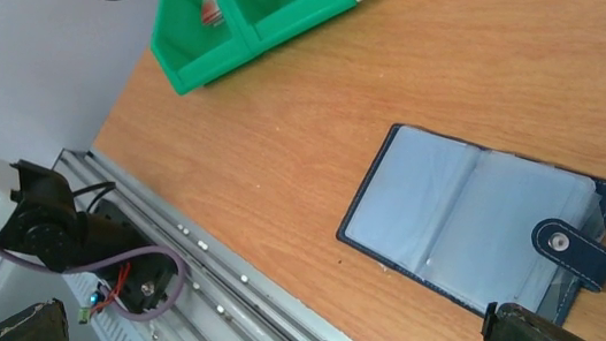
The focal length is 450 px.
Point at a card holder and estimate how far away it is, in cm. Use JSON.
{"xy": [447, 211], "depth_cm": 30.1}
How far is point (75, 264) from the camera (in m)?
0.468
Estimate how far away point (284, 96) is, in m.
0.462
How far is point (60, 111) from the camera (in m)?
0.742
